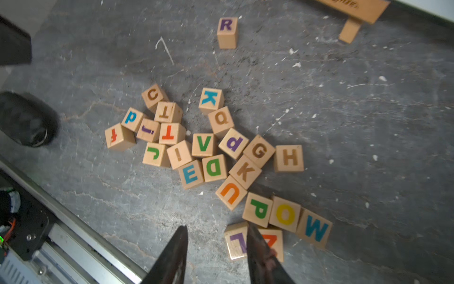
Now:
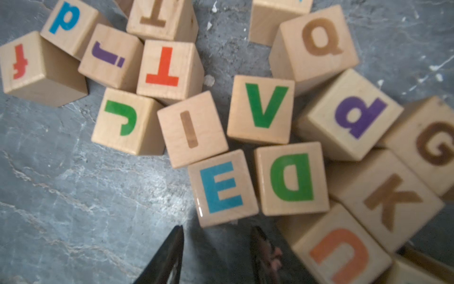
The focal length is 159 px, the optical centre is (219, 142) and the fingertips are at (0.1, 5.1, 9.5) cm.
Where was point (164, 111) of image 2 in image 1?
[169, 149]
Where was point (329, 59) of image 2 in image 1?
[224, 125]
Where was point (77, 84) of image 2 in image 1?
[132, 140]
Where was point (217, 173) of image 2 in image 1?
[188, 169]
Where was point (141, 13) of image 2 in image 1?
[159, 113]
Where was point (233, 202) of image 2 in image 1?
[194, 179]
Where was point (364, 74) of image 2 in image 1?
[250, 125]
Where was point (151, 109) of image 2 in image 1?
[164, 148]
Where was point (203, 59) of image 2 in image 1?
[185, 124]
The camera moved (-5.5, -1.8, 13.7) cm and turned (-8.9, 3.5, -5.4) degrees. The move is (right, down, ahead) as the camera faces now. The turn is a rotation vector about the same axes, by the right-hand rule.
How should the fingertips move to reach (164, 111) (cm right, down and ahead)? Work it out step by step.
Same point in image 1: (169, 149)
Lens distortion: small
Corrected for the turn = (169, 149) rotated by (8.9, -3.5, 5.4) degrees = (158, 119)
Disparity in y = 119 - 111 = 8 px, too small to triangulate
Depth by eye ≈ 8.3 cm
Right of the camera = (x - centre x) * depth / focal length = (164 - 219) * 8.3 / 159 = -2.9 cm
Down from the camera = (y - centre y) * depth / focal length = (111 - 142) * 8.3 / 159 = -1.6 cm
Offset = (right, down, depth) - fingertips = (-2.9, -1.6, 8.3) - (0.1, 5.1, 9.5) = (-3.0, -6.7, -1.2) cm
If I closed now, would that point be between the fingertips? no
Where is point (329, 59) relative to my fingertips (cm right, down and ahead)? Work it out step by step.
Same point in image 1: (224, 125)
Lens distortion: small
Corrected for the turn = (224, 125) rotated by (8.9, -3.5, 5.4) degrees = (217, 100)
Disparity in x = 217 - 329 = -112 px
Pixels from centre = 217 - 219 = -2 px
Depth = (focal length * move right - pixels from centre * move ahead) / disparity = (159 * (-5.5) - (-2) * 13.7) / (-112) = (-874.5 - (-27.4)) / (-112) = -847.1 / (-112) = 7.6 cm
Right of the camera ≈ 5.3 cm
Down from the camera ≈ -3.7 cm
Offset = (right, down, depth) - fingertips = (5.3, -3.7, 7.6) - (0.1, 5.1, 9.5) = (5.2, -8.8, -1.9) cm
If I closed now, would that point be between the fingertips? no
